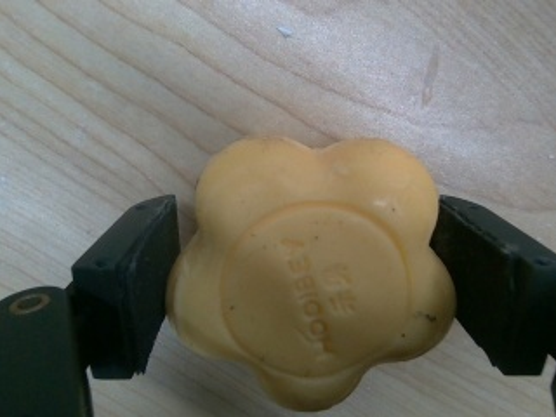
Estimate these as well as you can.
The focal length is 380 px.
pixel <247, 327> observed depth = 6.7 centimeters.
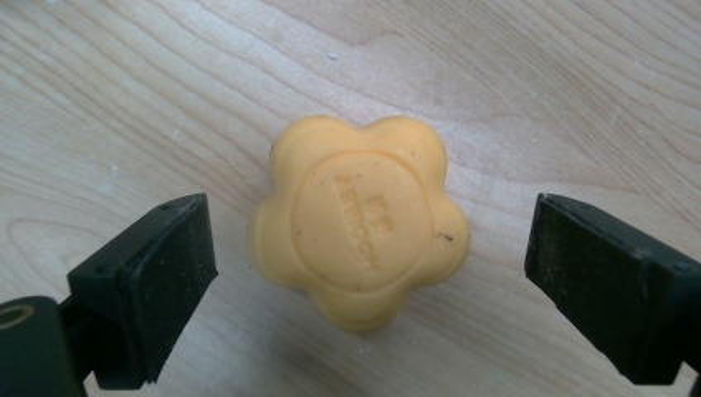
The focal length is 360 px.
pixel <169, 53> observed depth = 12.4 centimeters.
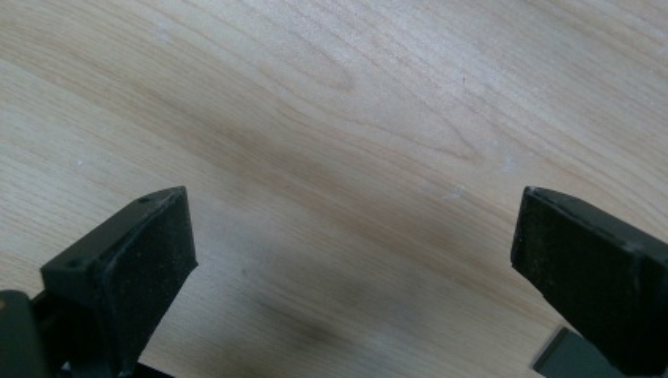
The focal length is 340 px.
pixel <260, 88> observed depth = 10.8 centimeters.
